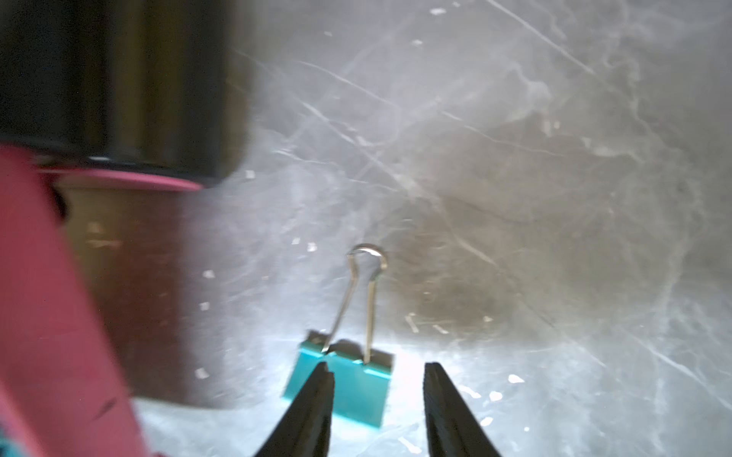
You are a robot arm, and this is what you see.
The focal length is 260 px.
fingertips to the teal binder clip @ [362, 375], forward component along the gripper's axis only? A rough figure will do. Use a full sentence.

Ignoring sideways offset, the teal binder clip @ [362, 375] is ahead of the fingertips along the tool axis by 3 cm.

